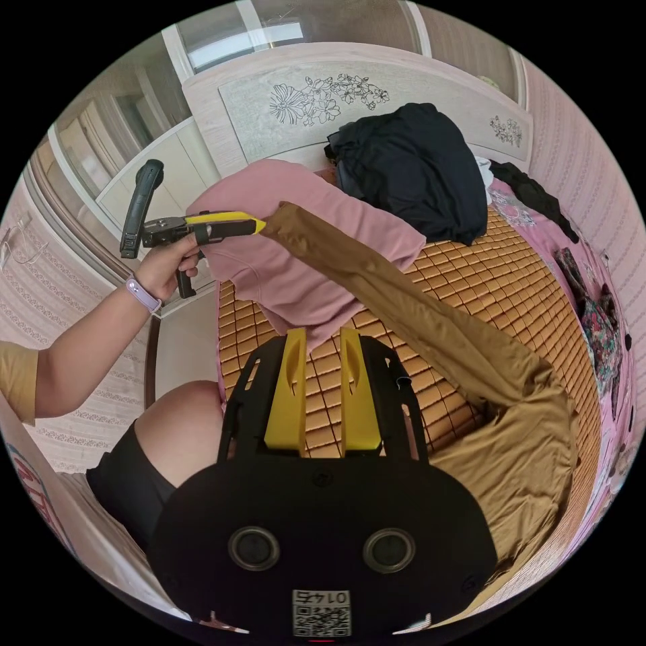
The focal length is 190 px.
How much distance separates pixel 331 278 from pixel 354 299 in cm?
4.9

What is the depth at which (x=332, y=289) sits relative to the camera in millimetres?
287

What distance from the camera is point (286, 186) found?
0.979 ft

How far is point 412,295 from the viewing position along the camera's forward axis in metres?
0.27

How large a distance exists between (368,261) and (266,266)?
0.16 metres

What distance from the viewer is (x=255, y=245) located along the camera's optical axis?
0.28 meters

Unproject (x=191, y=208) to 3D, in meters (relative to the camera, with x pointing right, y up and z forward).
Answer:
(-0.257, 0.236, 0.276)

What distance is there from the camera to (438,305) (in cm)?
26.7

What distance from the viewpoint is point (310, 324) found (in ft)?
0.91

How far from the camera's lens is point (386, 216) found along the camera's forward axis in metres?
0.32

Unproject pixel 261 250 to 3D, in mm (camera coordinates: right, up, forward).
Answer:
(-99, 128, 288)

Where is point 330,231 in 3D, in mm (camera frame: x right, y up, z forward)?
(14, 157, 283)

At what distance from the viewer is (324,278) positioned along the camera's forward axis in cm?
29.0

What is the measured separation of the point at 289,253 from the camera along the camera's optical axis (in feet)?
0.96
